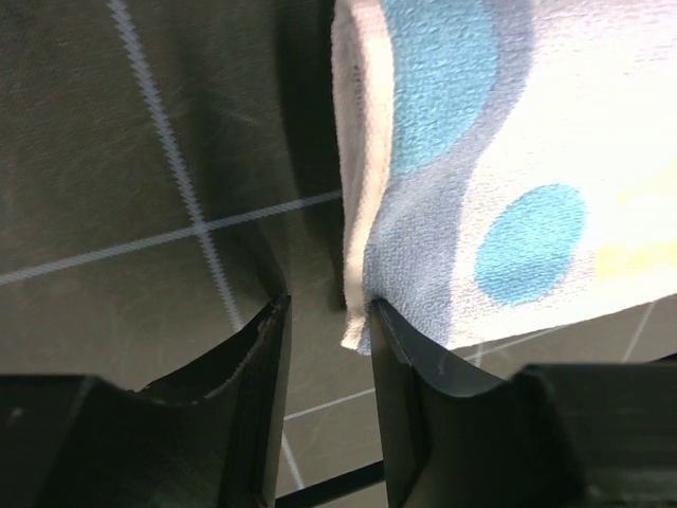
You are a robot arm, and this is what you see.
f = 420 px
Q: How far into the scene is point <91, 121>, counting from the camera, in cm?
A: 10.1 centimeters
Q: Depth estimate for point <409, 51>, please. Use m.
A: 0.095 meters
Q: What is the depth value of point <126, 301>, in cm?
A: 13.2 centimeters
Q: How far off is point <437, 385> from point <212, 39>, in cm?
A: 9.2 centimeters
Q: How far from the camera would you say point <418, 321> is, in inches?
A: 5.9 inches
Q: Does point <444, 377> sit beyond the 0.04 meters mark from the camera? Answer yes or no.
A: Yes
